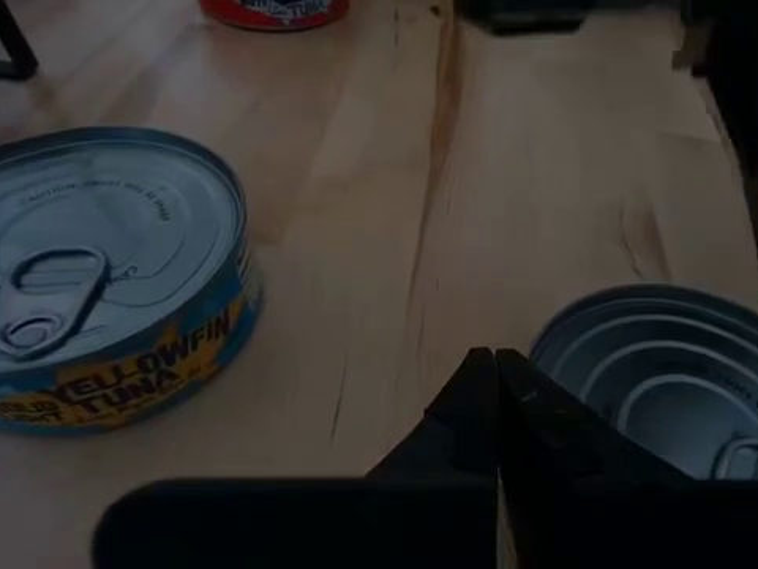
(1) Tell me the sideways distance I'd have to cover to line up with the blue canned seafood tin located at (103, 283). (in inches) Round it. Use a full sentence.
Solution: The left-right offset of the blue canned seafood tin located at (103, 283) with respect to the end effector is 4 in to the left.
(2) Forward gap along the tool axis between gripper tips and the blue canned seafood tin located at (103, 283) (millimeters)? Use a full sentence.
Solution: In the pointing direction, the distance still to close between the jaws and the blue canned seafood tin located at (103, 283) is 16 mm.
